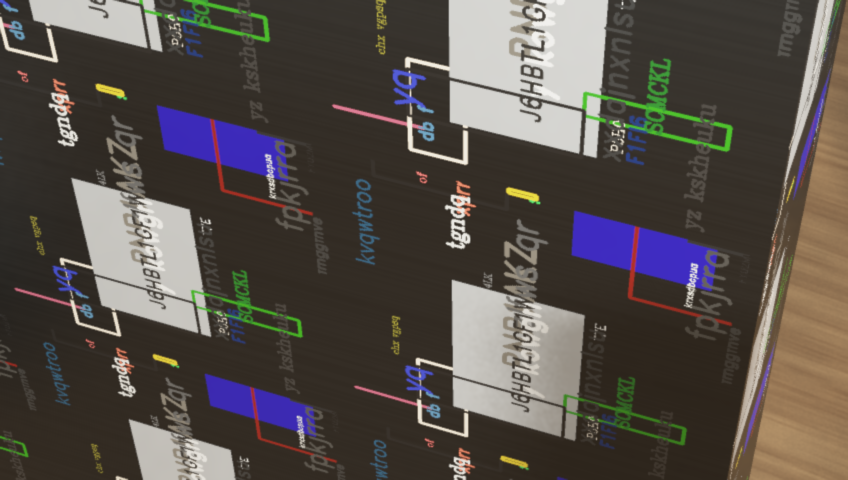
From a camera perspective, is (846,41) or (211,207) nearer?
(211,207)

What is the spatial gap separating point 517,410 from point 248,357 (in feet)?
0.183

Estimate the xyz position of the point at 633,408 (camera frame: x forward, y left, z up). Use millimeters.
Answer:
(317, -37, -30)

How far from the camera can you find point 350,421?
0.352m

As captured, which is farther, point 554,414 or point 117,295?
point 117,295

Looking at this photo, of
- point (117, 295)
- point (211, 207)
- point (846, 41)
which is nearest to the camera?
point (211, 207)

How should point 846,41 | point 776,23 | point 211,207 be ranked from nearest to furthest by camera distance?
point 776,23
point 211,207
point 846,41

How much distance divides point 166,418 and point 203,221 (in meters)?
0.070

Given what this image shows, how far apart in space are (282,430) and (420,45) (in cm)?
11.9

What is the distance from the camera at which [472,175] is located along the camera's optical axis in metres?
0.288

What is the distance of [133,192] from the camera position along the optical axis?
32.4cm

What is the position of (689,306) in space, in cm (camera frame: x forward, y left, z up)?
(29.2, -4.4, -1.1)

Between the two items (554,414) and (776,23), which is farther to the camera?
(554,414)

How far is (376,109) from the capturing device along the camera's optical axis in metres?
0.285

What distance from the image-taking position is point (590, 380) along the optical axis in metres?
0.315

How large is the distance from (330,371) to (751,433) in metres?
0.089

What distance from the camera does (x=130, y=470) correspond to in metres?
0.398

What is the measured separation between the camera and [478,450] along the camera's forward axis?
0.343 m

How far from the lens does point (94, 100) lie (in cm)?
30.9

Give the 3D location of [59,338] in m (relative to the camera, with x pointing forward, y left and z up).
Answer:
(0.369, 0.076, -0.020)

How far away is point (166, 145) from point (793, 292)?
11.15 inches

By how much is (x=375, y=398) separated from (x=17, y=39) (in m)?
0.097

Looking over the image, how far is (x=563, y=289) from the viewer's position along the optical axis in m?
0.300
